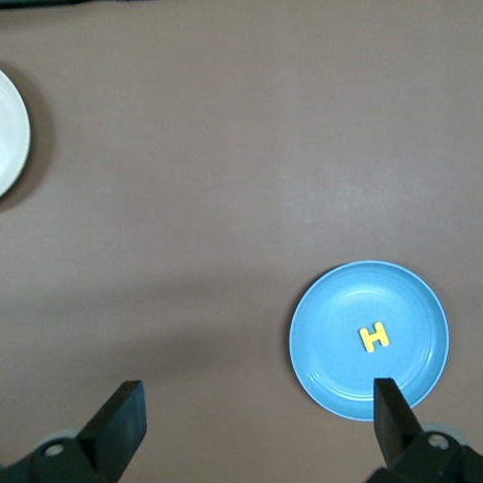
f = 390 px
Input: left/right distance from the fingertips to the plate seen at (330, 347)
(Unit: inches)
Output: Roughly 2.8 in right.
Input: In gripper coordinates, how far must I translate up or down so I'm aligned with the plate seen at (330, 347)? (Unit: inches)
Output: Move the gripper 4.3 in down.
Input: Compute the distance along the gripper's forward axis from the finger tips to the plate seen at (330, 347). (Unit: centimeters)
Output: Close to 31.7 cm.
